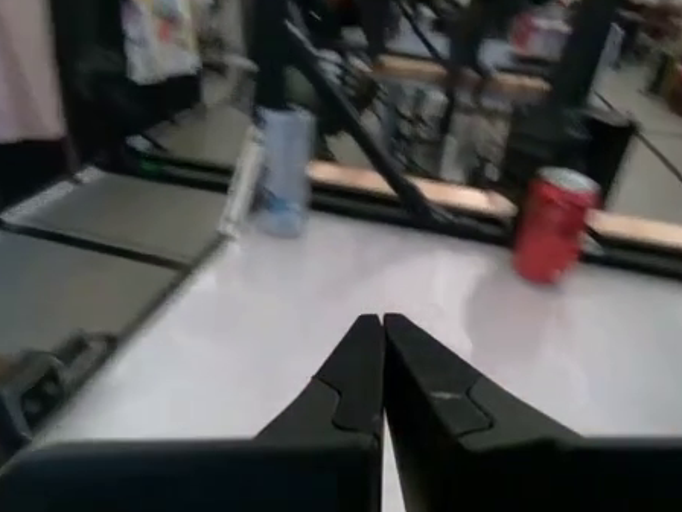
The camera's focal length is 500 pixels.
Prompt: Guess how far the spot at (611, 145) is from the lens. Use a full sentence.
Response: In camera coordinates, the spot at (611, 145) has a depth of 257.8 cm.

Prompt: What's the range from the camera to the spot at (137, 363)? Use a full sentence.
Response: In camera coordinates, the spot at (137, 363) has a depth of 41.8 cm.

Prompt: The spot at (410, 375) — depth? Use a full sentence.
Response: The distance from the camera to the spot at (410, 375) is 8.2 cm.

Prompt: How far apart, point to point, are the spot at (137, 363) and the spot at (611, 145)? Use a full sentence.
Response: Measured point to point, the spot at (137, 363) and the spot at (611, 145) are 276.4 cm apart.

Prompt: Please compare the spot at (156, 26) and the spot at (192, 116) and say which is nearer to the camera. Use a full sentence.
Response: Of the spot at (192, 116) and the spot at (156, 26), the one nearer the lens is the spot at (156, 26).

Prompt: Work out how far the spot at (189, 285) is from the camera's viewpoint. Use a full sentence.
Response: The camera's distance to the spot at (189, 285) comes out to 52.1 cm.

